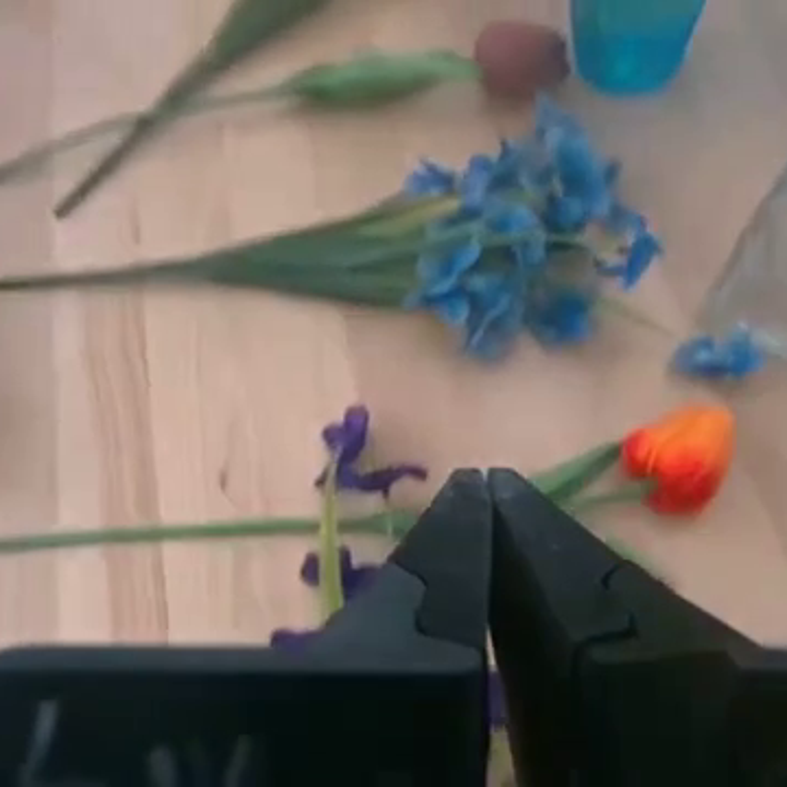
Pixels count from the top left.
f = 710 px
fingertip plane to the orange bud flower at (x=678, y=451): 4.9 in
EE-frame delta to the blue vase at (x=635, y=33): right 3.5 in, up 3.7 in, forward 10.2 in
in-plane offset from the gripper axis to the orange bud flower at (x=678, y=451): right 3.2 in, down 2.0 in
